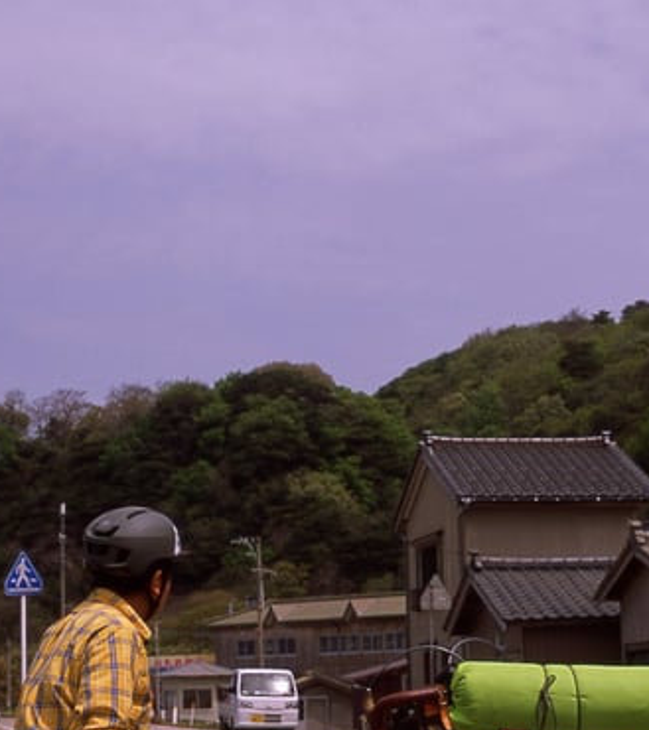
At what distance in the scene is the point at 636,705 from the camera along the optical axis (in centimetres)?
366

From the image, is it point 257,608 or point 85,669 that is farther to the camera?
point 257,608

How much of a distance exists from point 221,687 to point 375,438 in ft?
101

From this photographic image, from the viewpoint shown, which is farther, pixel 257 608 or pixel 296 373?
pixel 257 608

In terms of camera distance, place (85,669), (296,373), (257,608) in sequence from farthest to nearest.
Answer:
(257,608) > (85,669) > (296,373)

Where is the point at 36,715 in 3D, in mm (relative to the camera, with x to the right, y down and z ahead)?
(-613, 746, 3877)

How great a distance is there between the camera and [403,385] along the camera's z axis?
2.42m

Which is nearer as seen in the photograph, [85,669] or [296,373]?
[296,373]

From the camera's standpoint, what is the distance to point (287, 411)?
2.74 metres

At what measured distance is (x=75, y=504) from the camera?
2.97 metres

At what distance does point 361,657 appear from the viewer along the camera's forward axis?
23.0 ft

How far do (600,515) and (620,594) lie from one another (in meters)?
1.43

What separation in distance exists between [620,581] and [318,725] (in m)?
27.3

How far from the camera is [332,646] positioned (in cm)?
736

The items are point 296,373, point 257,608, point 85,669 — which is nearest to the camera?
point 296,373

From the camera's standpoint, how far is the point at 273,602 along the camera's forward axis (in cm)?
453

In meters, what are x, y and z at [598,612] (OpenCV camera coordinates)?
(0.68, 0.61, 4.56)

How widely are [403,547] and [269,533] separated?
430 millimetres

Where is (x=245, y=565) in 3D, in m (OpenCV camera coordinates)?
(-0.15, 0.38, 3.47)

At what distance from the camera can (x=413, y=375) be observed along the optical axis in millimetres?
2381

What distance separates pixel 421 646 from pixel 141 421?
1.69 metres

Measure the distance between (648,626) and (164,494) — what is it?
5.44ft

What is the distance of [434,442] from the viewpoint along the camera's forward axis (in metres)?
3.03
